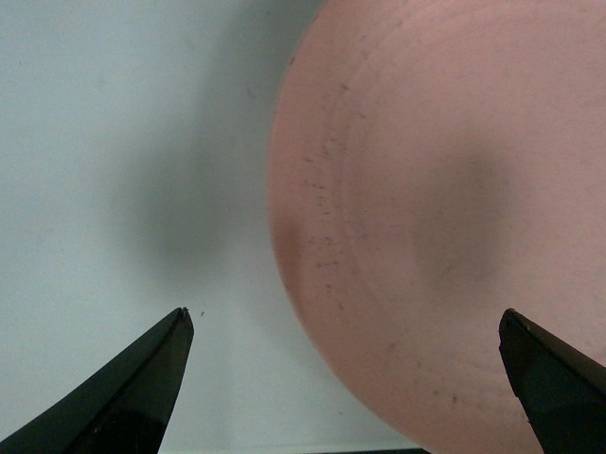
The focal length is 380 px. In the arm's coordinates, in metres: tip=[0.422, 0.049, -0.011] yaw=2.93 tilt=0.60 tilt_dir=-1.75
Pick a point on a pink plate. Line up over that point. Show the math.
Pink plate: at (436, 174)
Spot straight below the gripper: (325, 295)
Gap right in the image ≈ 0.050 m
Gap up in the image ≈ 0.054 m
Image right, in the arm's axes = (cos(yaw), sin(yaw)) = (cos(2.93), sin(2.93)) = (-0.978, 0.210)
Image up, in the arm's axes = (-sin(yaw), cos(yaw)) = (-0.210, -0.978)
Move = gap right × image right + gap up × image up = 0.050 × (-0.978, 0.210) + 0.054 × (-0.210, -0.978) = (-0.060, -0.042) m
New position = tip + move = (0.422, 0.049) + (-0.060, -0.042) = (0.362, 0.007) m
Distance to move = √((-0.060)² + (-0.042)²) = 0.073 m
Already lined up (within 0.02 m)? 0.073 ≥ 0.02, so no
